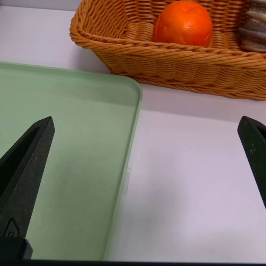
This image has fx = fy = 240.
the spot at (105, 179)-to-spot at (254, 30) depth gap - 6 centimeters
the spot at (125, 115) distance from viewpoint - 30 centimeters
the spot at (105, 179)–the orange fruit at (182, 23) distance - 20 centimeters
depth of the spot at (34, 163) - 9 centimeters
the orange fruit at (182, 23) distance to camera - 28 centimeters
